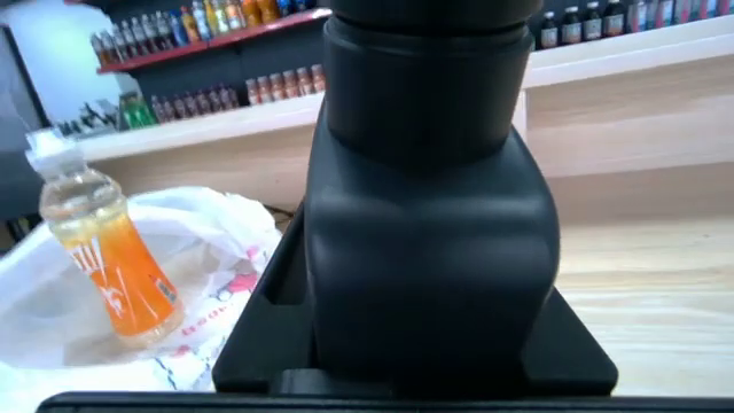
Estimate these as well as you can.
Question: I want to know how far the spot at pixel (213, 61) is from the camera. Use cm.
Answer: 212.7 cm

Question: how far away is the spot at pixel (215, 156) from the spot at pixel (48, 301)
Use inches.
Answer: 13.2 in

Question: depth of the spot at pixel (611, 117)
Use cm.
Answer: 47.5 cm

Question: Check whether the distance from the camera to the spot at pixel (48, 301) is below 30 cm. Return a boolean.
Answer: false

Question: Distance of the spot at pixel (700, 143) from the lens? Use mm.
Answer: 469 mm

